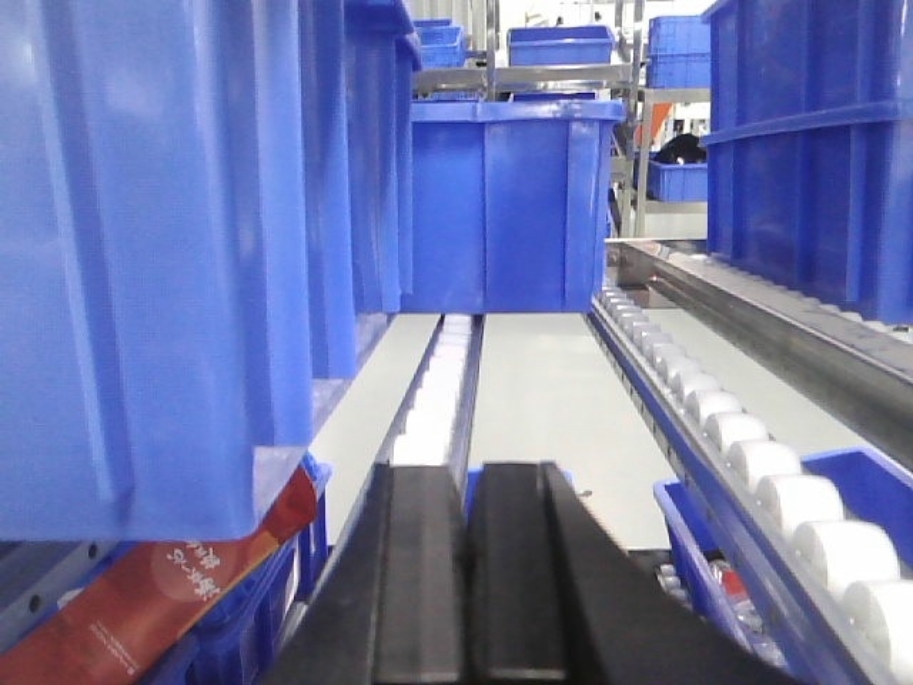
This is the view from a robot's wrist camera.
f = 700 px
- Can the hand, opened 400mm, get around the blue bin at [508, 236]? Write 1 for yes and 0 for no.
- 1
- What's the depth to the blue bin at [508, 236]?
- 58.4cm
